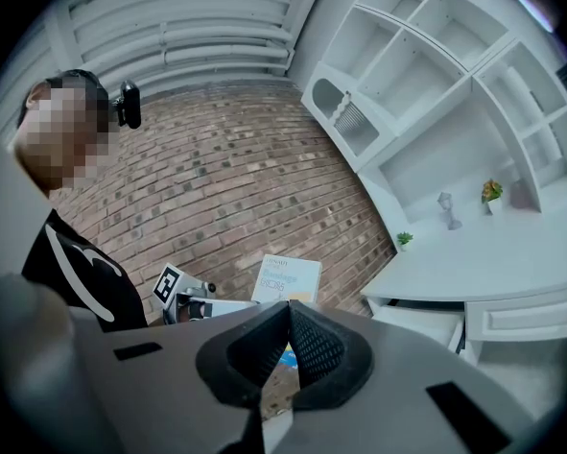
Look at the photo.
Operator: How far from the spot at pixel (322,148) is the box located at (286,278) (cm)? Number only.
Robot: 97.5
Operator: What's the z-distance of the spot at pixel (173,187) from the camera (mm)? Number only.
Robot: 558
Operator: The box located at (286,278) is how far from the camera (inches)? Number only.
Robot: 7.4
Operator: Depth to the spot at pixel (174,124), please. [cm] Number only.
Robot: 64.2
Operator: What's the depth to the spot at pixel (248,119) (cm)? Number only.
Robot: 79.5
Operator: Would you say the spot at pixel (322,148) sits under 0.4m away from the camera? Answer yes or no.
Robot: no
